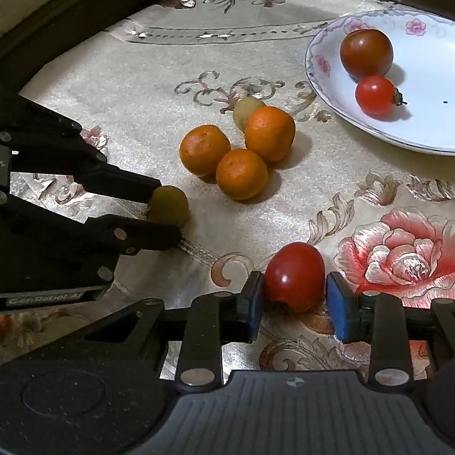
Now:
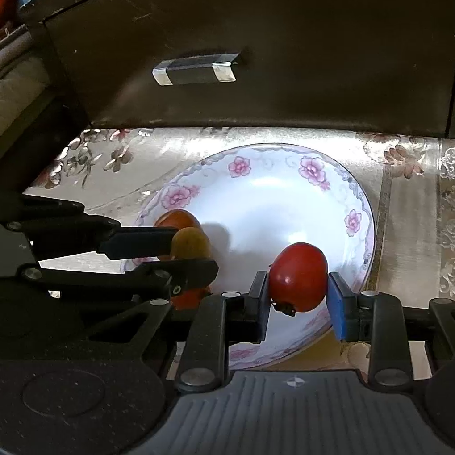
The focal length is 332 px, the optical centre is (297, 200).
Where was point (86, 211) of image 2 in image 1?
[231, 29]
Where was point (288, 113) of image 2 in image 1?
[454, 7]
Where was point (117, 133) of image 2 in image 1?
out of view
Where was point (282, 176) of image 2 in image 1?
[451, 46]
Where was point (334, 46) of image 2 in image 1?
out of view
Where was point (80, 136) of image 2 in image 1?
out of view
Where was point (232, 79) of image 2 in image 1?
out of view
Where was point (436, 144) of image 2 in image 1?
out of view
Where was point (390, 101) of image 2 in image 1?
out of view
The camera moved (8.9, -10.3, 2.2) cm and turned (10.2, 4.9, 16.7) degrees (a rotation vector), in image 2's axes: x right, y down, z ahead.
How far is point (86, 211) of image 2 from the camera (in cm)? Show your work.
Match in image 1: (231, 29)
Lens distortion: too large to triangulate
Estimated depth ≈ 30.3 cm
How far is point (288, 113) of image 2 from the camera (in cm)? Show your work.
Match in image 1: (454, 7)
Lens distortion: too large to triangulate
Estimated depth ≈ 29.5 cm
